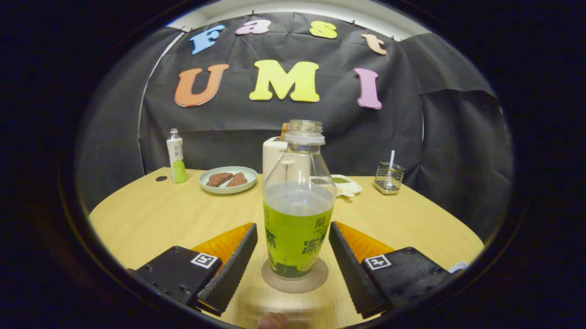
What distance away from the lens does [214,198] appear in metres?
0.341

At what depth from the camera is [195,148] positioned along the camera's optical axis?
1.854ft

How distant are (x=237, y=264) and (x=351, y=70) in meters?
0.859

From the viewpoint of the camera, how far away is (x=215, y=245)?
8.5 centimetres

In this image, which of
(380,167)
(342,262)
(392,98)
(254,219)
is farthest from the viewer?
(392,98)

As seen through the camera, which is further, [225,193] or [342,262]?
[225,193]

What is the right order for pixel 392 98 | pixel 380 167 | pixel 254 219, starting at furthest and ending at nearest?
pixel 392 98, pixel 380 167, pixel 254 219

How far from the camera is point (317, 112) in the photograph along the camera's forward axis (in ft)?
1.952

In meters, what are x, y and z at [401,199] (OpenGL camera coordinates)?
(0.328, -0.117, -0.365)

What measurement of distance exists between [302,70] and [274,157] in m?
0.536

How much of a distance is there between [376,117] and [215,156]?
80.2 centimetres

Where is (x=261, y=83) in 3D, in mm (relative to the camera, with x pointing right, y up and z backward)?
(-157, 422, -529)

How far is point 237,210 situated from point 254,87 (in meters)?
0.563

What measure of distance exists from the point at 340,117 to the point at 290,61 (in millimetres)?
399

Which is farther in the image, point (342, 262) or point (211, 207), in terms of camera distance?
point (211, 207)

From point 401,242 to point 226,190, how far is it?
1.423 ft

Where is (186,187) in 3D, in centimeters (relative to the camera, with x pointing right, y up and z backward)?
(-36.8, -7.5, -38.5)

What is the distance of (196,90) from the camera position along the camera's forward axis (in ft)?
1.589

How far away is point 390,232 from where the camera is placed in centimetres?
23.0

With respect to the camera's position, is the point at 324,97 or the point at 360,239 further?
the point at 324,97

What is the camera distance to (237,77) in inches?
19.82

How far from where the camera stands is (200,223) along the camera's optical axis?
0.228 m

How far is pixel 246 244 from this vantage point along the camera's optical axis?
0.329 ft
